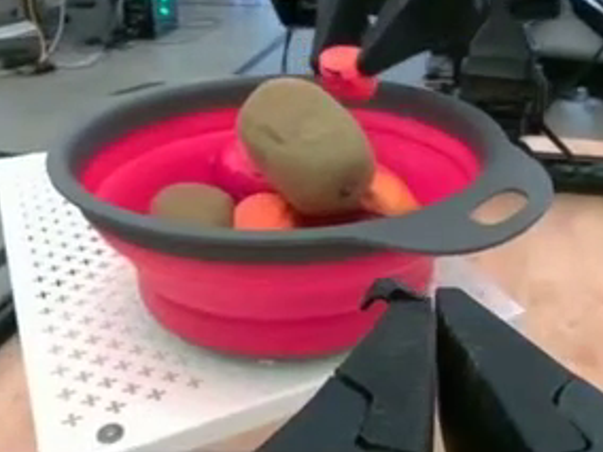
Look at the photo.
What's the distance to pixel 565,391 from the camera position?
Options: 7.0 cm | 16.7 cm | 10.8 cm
7.0 cm
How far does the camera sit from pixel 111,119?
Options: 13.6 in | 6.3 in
13.6 in
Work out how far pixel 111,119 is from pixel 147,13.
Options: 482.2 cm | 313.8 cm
482.2 cm
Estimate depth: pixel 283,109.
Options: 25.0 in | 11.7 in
11.7 in
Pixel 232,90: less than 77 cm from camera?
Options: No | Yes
Yes
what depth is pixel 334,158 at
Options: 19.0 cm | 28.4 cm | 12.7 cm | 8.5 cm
28.4 cm
